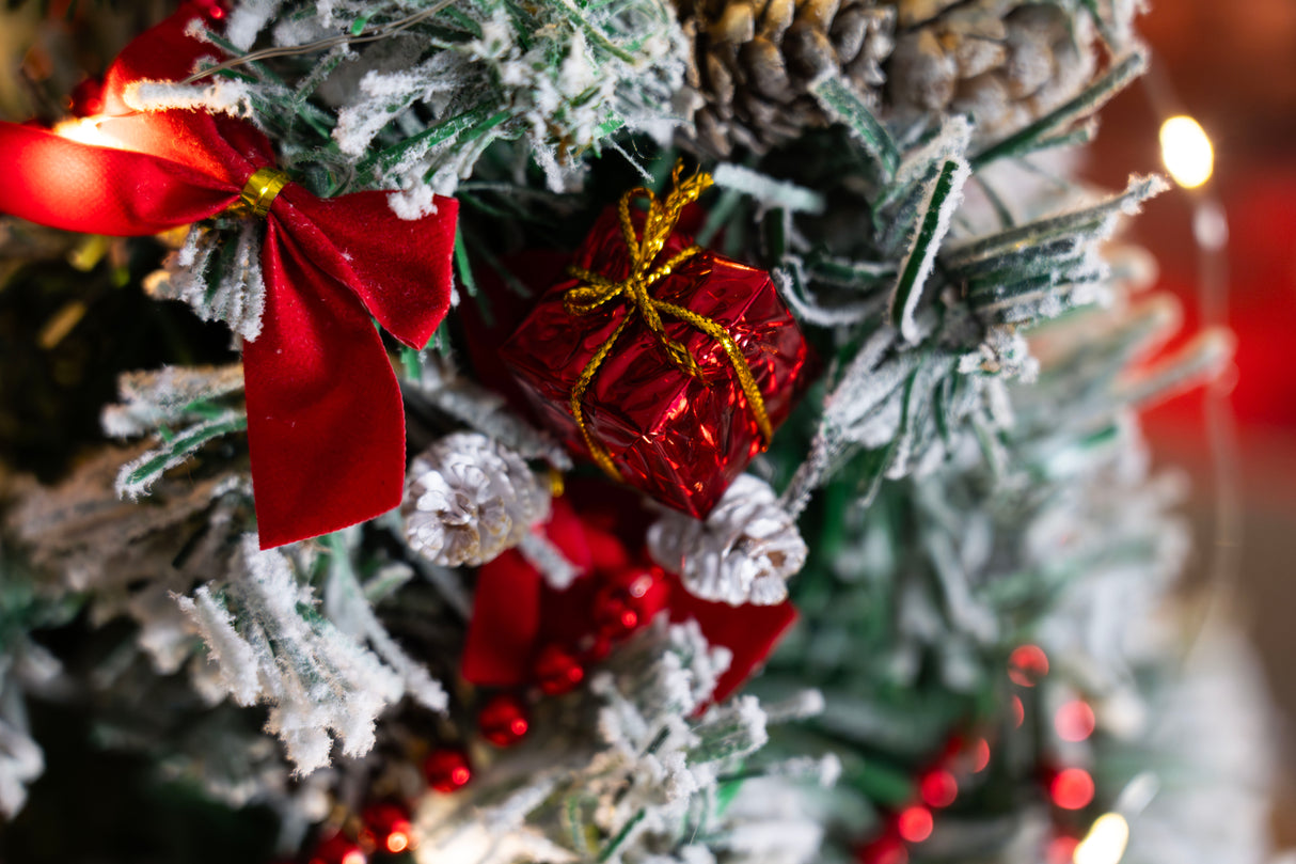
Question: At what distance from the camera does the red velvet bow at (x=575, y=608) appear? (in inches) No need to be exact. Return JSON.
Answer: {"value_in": 5}

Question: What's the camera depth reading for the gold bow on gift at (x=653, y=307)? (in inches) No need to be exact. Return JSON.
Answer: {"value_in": 4}

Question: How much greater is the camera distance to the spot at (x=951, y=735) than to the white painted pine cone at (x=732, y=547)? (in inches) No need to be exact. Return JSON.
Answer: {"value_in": 2}

